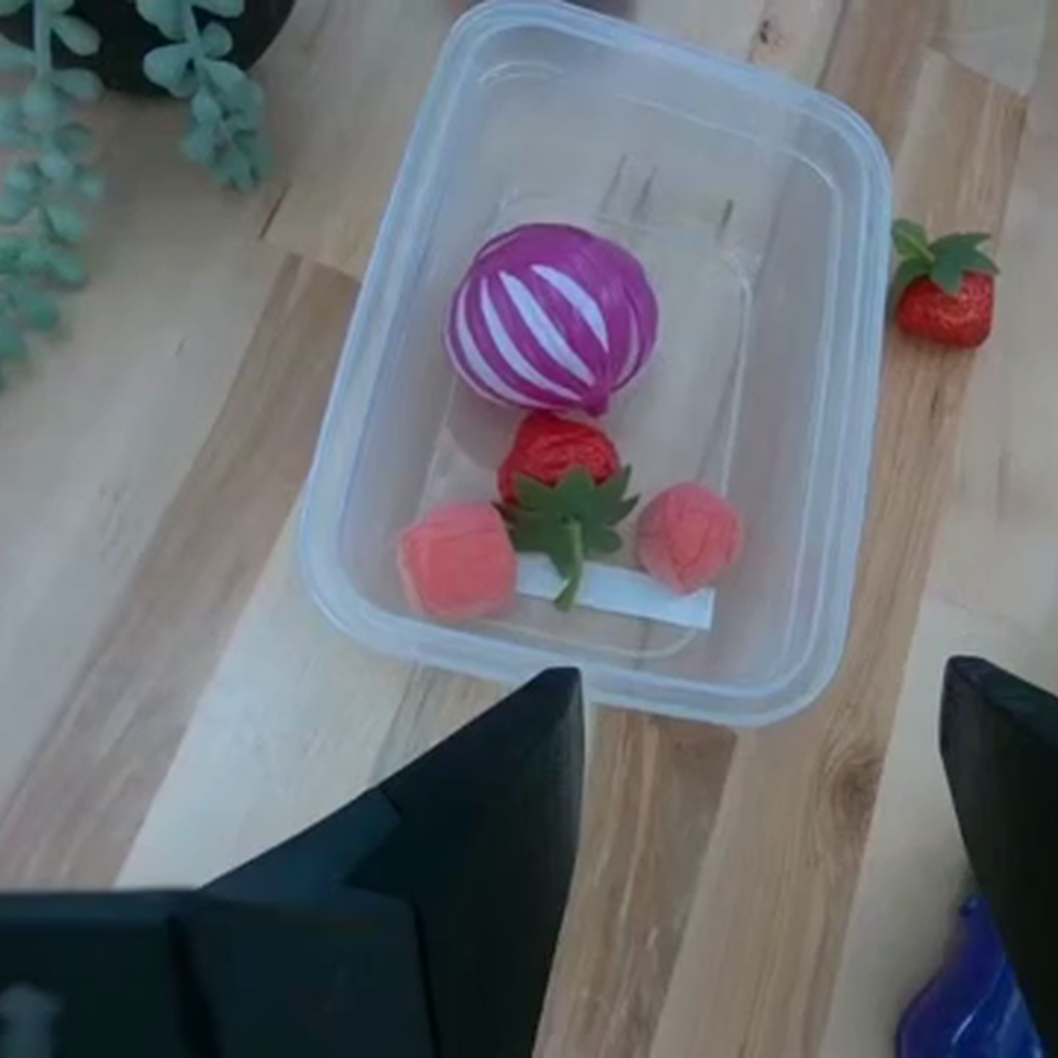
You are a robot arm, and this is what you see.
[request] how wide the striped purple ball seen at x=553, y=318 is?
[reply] ~0.050 m
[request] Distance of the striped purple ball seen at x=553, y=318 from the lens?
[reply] ~0.222 m
